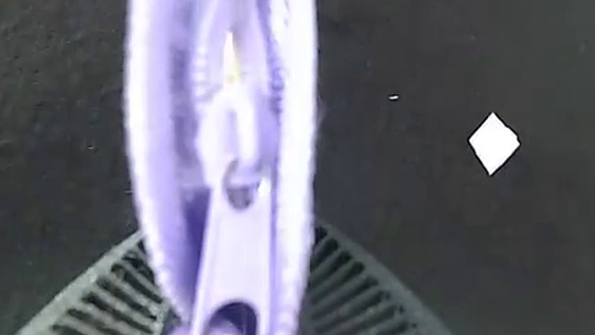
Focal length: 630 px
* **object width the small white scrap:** 2.4 cm
